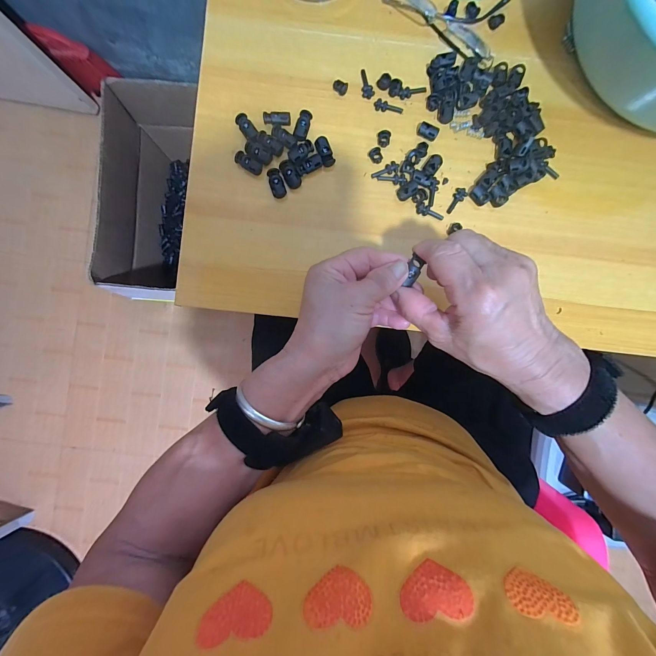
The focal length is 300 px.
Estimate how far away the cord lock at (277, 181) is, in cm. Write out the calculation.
Endpoints: (271, 168), (281, 198)
Physical size ≈ 3.3 cm
Size in pixels = √((281 - 271)² + (198 - 168)²) = 32 px
Distance = focal length · physical size / size in pixels = 300 · 3.3 / 32 = 30.9 cm
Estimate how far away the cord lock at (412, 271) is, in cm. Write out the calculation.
Endpoints: (419, 256), (405, 287)
Physical size ≈ 2.7 cm
Size in pixels = √((419 - 405)² + (287 - 256)²) = 34 px
Distance = focal length · physical size / size in pixels = 300 · 2.7 / 34 = 23.8 cm
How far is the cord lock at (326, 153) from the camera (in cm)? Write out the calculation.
Endpoints: (318, 137), (331, 166)
Physical size ≈ 3.3 cm
Size in pixels = √((331 - 318)² + (166 - 137)²) = 32 px
Distance = focal length · physical size / size in pixels = 300 · 3.3 / 32 = 30.9 cm
